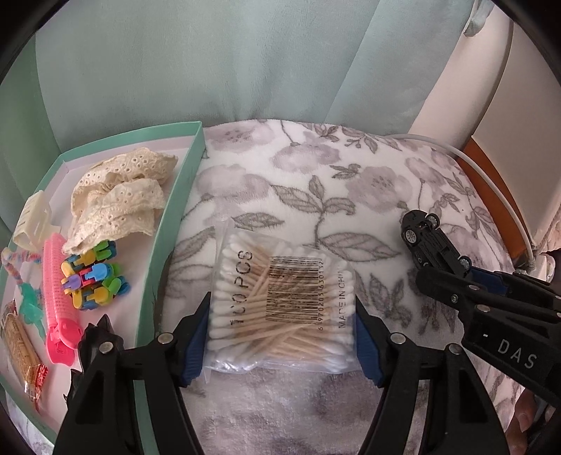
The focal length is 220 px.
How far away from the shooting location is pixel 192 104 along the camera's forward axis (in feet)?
0.634

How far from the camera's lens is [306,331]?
91mm

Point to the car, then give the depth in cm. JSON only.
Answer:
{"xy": [428, 238], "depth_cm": 12.8}

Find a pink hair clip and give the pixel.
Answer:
(58, 294)

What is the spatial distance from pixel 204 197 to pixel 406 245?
0.161m

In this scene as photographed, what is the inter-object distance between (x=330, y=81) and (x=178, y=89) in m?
0.165

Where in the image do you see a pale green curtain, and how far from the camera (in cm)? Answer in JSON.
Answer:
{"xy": [245, 70], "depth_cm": 16.6}

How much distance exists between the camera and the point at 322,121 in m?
0.235

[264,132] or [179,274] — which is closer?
[179,274]

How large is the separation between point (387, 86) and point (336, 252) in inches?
8.05

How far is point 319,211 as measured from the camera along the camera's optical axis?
164 millimetres

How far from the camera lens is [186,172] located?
15.0 cm

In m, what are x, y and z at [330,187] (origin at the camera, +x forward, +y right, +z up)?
(0.179, 0.044, 0.046)

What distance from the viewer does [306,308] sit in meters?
0.096

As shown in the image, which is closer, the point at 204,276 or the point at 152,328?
the point at 152,328

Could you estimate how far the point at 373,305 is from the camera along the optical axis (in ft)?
0.414

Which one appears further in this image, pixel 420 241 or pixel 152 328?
pixel 420 241

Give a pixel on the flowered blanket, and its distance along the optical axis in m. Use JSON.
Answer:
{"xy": [316, 168], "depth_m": 0.191}

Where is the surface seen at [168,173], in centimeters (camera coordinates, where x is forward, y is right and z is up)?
(14.9, -8.8, 5.3)

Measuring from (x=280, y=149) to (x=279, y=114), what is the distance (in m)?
0.060

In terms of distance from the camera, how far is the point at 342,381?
10.0cm

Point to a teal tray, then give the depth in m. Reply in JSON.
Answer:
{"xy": [175, 210], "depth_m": 0.137}
